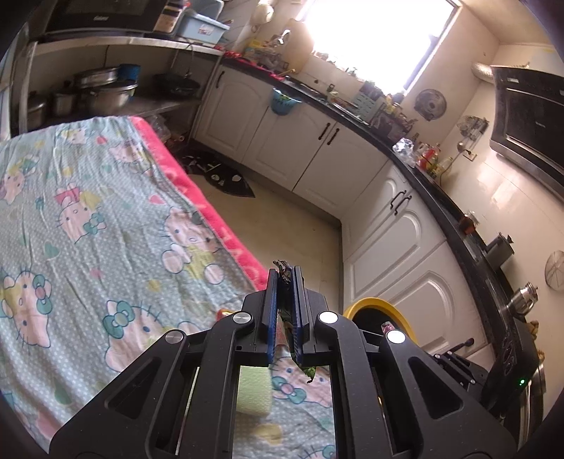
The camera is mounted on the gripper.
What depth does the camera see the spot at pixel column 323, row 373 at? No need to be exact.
237 mm
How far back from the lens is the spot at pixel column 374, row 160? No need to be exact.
1273 mm
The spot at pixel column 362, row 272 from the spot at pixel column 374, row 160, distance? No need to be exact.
735 mm
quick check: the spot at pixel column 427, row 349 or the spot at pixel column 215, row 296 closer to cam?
the spot at pixel column 215, row 296
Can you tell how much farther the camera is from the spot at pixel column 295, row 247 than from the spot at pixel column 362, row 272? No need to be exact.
313 mm
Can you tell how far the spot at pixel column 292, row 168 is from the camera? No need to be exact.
1429 mm
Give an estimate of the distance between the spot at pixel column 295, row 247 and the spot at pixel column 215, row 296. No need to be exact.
1062 mm
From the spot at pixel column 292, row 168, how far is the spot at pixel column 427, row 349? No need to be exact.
1281 mm
